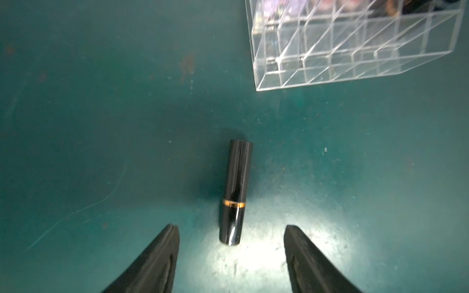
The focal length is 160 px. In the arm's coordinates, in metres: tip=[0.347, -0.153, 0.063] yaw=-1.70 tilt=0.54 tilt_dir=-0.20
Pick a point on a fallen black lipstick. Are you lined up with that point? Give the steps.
Fallen black lipstick: pixel (234, 187)
Where the gripper would land: (230, 214)
Error right in the picture ≈ 0.004 m
Error up in the picture ≈ 0.020 m
Picture right, in the arm's axes = (cos(yaw), sin(yaw)) = (cos(-1.70), sin(-1.70)) = (-0.129, -0.992)
Picture up, in the arm's axes = (-sin(yaw), cos(yaw)) = (0.992, -0.129)
Move = error right · picture right + error up · picture up = 0.004 · (-0.129, -0.992) + 0.020 · (0.992, -0.129) = (0.019, -0.007) m
Target = tip + move = (0.347, -0.153) + (0.019, -0.007) = (0.366, -0.160) m
Length of the move = √(0.019² + (-0.007)²) = 0.02025 m
Lined up (within 0.02 m)? 0.02025 ≥ 0.02, so no
